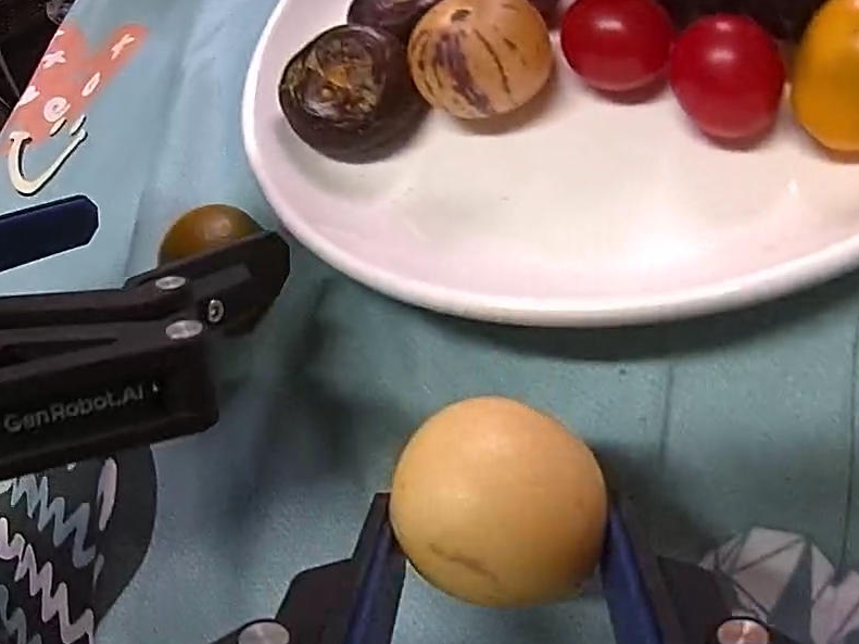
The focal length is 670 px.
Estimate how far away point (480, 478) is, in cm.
10.0
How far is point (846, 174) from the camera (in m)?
0.150
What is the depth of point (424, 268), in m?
0.161
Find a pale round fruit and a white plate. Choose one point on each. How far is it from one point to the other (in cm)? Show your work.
Pale round fruit: at (500, 494), depth ≈ 9.9 cm
White plate: at (590, 214), depth ≈ 17.2 cm
Gap in the image plane ≈ 6.1 cm
Depth gap = 17.2 - 9.9 = 7.3 cm
Distance = √(gap in the image plane² + depth gap²) = √(6.1² + 7.3²) = 9.5 cm
